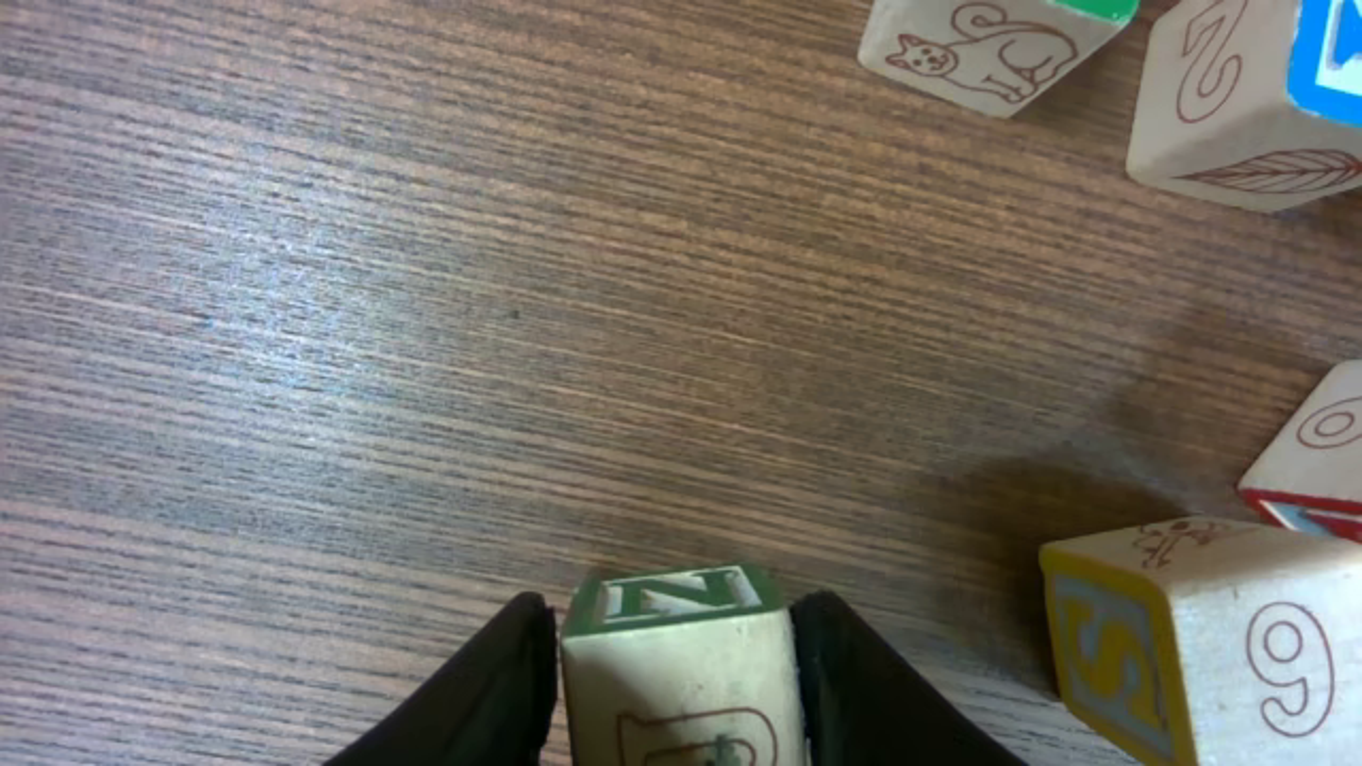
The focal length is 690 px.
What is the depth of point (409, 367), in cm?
11.7
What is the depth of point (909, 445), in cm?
12.1
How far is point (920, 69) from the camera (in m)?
0.116
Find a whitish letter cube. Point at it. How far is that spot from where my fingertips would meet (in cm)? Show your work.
Where the fingertips would meet: at (677, 629), depth ~ 9.5 cm
Whitish letter cube: at (677, 637), depth ~ 8.7 cm
Forward = object depth - fingertip depth = 8.7 - 9.5 = -0.8 cm
Right of the fingertips ~ 0.0 cm
Down from the fingertips ~ -0.2 cm
Straight-line distance = sqrt(forward**2 + right**2 + down**2) = sqrt((-0.8)**2 + 0.0**2 + (-0.2)**2) = 0.8 cm
